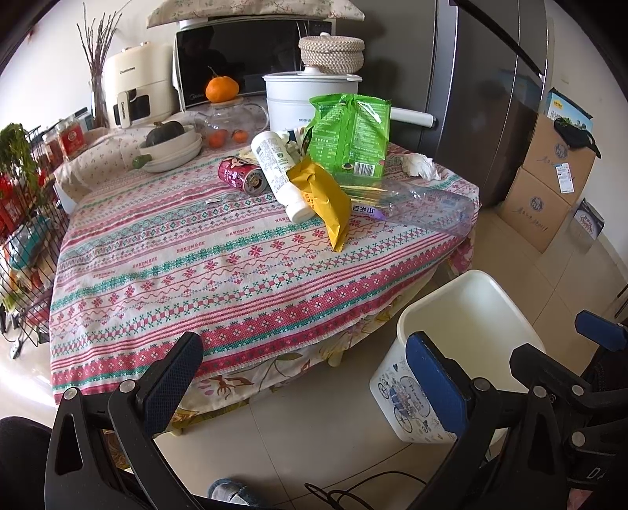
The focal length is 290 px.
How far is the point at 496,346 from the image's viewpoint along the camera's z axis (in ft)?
1.038

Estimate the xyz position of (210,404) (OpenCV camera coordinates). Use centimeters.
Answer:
(-10.1, 14.6, 21.1)

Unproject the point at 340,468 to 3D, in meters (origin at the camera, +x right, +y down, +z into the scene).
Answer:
(0.065, 0.398, 0.353)

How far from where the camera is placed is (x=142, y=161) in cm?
41.6

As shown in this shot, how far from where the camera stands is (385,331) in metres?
0.557

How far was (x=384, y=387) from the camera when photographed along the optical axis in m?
0.372

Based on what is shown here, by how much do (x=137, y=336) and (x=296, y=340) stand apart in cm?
16.9

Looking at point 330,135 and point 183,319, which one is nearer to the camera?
point 183,319

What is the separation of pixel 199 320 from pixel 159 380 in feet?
0.539

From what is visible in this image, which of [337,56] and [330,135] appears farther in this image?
[337,56]

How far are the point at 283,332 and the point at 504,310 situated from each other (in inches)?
13.94

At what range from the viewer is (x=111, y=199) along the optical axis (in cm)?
40.0

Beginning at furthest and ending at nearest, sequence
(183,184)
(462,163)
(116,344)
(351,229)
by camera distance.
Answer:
(462,163) → (183,184) → (351,229) → (116,344)

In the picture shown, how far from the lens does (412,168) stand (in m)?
0.416

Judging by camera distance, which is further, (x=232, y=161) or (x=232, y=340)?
(x=232, y=161)

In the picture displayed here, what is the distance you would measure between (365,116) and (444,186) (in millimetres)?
212

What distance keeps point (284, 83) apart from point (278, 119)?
9.1 cm

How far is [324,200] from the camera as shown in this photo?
0.864 feet

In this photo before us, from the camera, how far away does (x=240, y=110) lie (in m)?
0.510

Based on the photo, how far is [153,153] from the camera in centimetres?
43.0

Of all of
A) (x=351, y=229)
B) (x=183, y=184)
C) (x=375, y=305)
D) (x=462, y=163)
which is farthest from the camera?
(x=462, y=163)

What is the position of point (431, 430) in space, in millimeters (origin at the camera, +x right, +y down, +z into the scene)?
(186, 249, 269)

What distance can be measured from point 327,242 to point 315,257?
0.106ft
